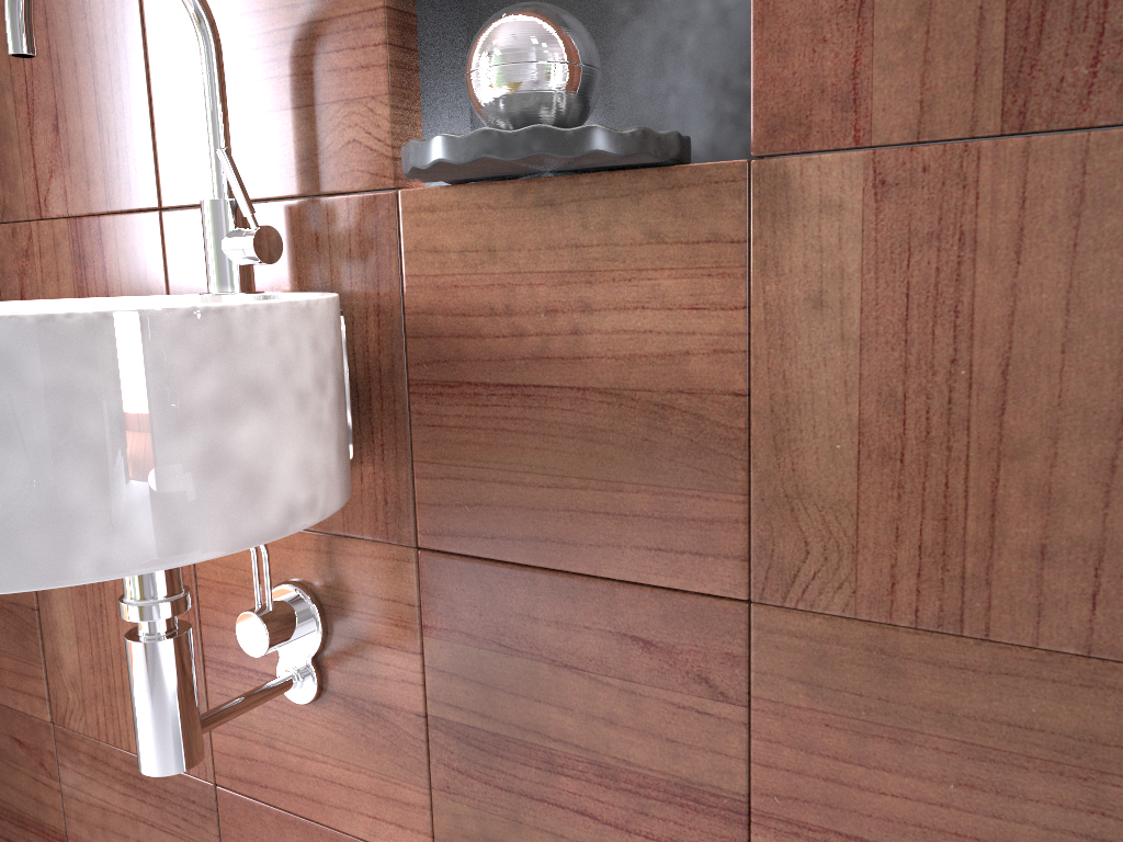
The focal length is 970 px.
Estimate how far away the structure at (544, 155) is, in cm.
75.2
